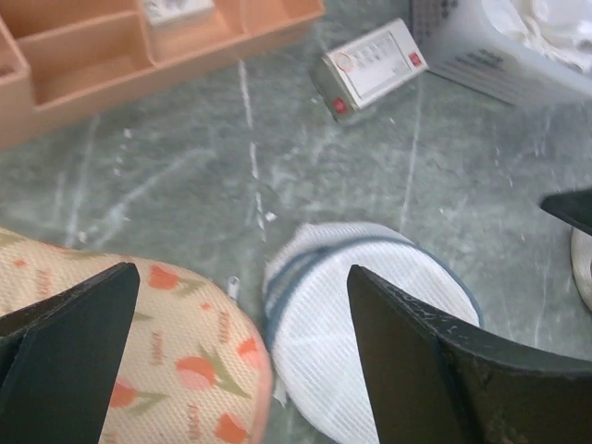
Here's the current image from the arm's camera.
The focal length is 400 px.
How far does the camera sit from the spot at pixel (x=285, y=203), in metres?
About 0.342 metres.
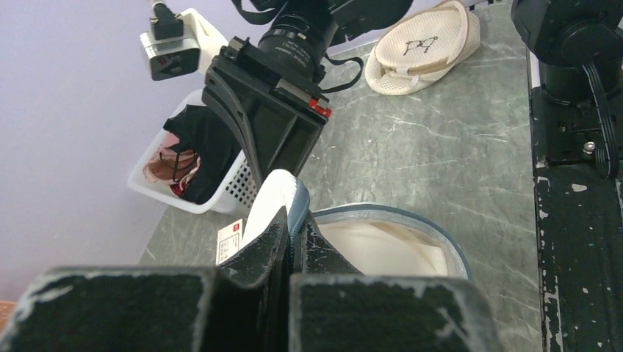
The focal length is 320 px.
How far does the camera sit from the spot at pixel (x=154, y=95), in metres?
About 0.737 metres.
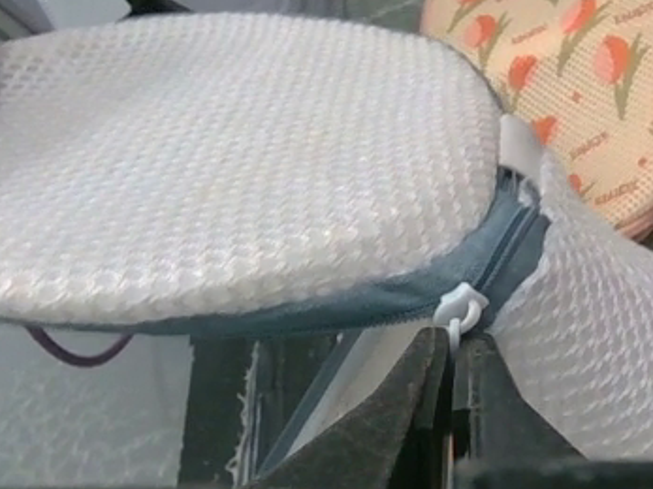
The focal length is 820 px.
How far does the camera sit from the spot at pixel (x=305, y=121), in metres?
About 0.195 metres.
